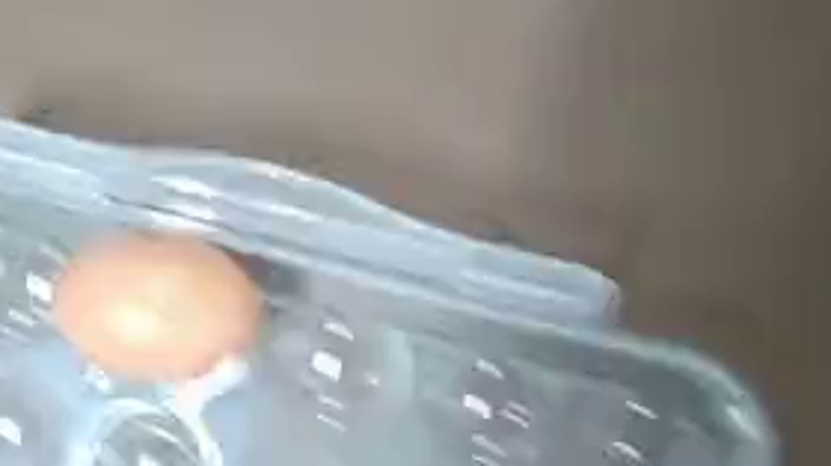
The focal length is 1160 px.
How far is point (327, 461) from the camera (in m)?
0.350
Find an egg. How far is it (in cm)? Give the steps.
Location: (158, 307)
Endpoints: (51, 308), (262, 308)
Size in the image = 262 - 51 = 211 px
Physical size ≈ 6.1 cm
Distance from the camera = focal length · physical size / size in the image = 1160 · 6.1 / 211 = 33.5 cm
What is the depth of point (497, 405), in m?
0.341
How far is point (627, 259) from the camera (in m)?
0.340
